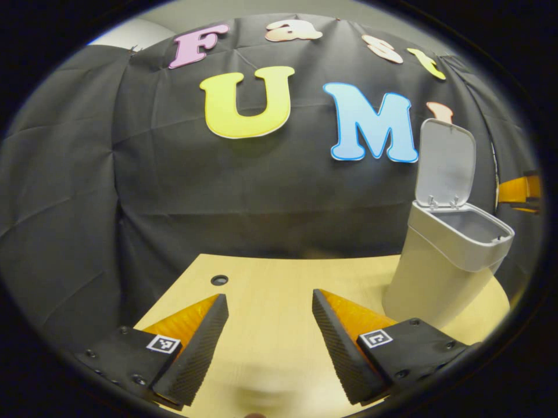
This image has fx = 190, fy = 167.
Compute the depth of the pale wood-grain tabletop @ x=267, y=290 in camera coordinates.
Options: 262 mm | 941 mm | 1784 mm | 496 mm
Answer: 496 mm
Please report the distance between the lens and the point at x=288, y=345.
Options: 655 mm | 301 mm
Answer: 301 mm
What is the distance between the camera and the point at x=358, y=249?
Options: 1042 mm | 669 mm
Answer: 669 mm
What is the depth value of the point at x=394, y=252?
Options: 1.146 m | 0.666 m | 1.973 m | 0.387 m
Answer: 0.666 m
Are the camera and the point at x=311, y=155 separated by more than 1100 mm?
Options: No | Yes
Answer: No
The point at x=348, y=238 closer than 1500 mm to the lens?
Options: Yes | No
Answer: Yes
